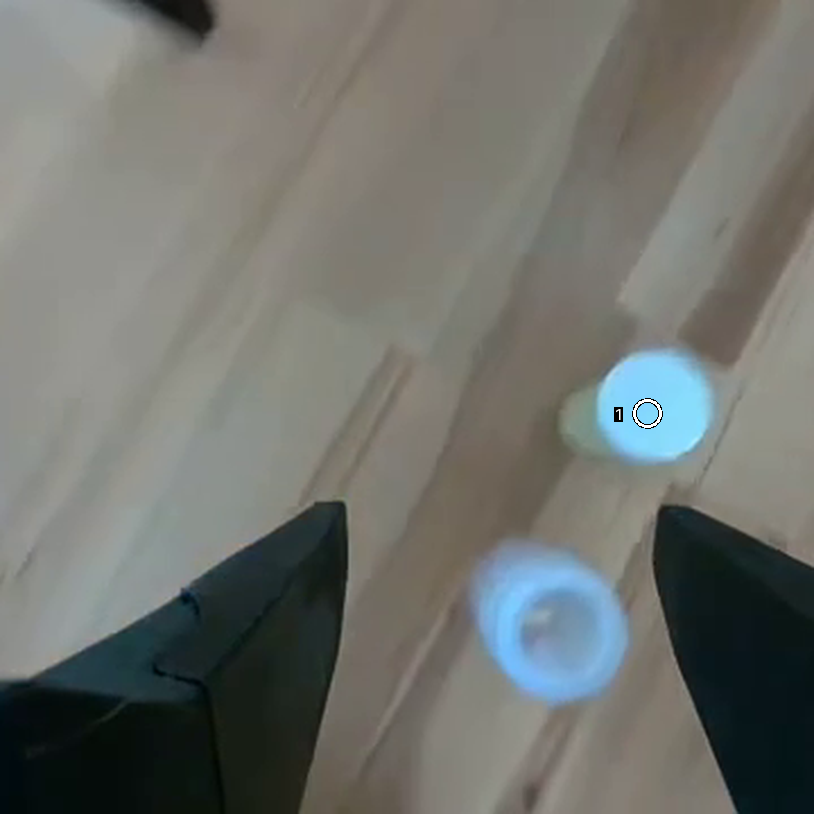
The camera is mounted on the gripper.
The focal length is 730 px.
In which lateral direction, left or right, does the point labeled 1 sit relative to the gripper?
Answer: right
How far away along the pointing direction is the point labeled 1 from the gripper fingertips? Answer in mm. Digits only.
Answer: 79
